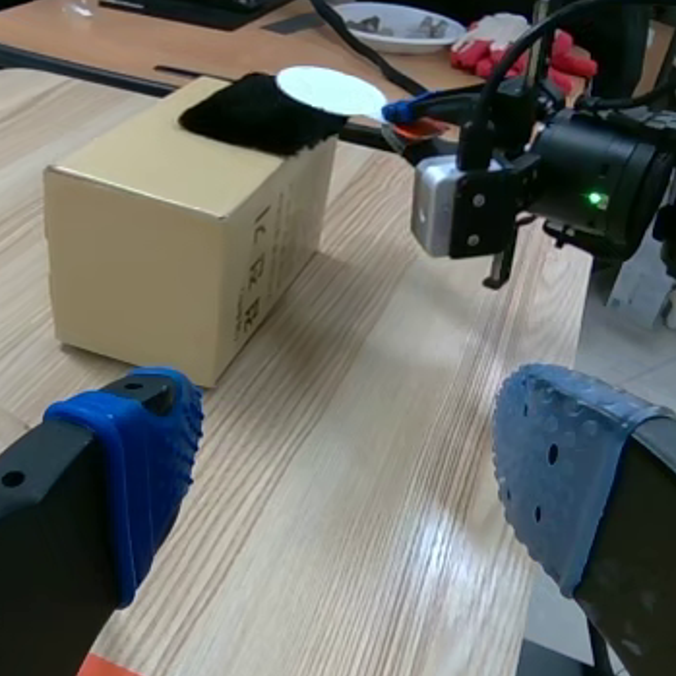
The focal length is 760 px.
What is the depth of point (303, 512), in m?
0.35
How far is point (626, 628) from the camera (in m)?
0.11
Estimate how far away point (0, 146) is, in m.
0.61
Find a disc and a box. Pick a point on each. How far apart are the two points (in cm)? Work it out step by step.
Disc: at (326, 92), depth ≈ 44.4 cm
Box: at (177, 229), depth ≈ 35.0 cm
Gap in the image plane ≈ 12.2 cm
Depth gap = 44.4 - 35.0 = 9.4 cm
Straight-line distance = √(gap in the image plane² + depth gap²) = √(12.2² + 9.4²) = 15.4 cm
